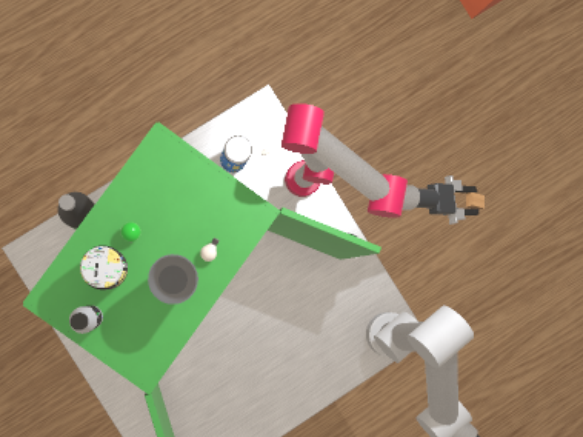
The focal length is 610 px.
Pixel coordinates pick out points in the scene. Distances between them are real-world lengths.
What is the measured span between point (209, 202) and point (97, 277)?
277 mm

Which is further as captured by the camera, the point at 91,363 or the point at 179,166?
the point at 91,363

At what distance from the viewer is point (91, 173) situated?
2.171 m

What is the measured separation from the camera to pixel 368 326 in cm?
154.6

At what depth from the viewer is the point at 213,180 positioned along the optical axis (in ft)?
4.032

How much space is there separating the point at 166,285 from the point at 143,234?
111 millimetres

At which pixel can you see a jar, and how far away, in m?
[103, 268], 1.073 m

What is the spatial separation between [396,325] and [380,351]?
0.106m

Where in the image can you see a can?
(236, 153)

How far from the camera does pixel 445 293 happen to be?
2.378m

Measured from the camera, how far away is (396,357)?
4.728 ft

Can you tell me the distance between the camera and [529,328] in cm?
242.7

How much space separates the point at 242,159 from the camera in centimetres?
142.0

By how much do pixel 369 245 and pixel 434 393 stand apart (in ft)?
1.148

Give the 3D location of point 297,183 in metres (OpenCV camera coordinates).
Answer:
(0.013, -0.084, 1.523)

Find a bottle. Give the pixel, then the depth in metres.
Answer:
[74, 208], 1.189 metres

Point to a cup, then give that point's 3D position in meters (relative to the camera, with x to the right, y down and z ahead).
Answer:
(173, 279), at (-0.233, 0.119, 1.188)

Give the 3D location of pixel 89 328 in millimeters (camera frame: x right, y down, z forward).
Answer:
(-355, 193, 1041)

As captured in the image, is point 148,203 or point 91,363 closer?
point 148,203

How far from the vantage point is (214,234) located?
1218 mm
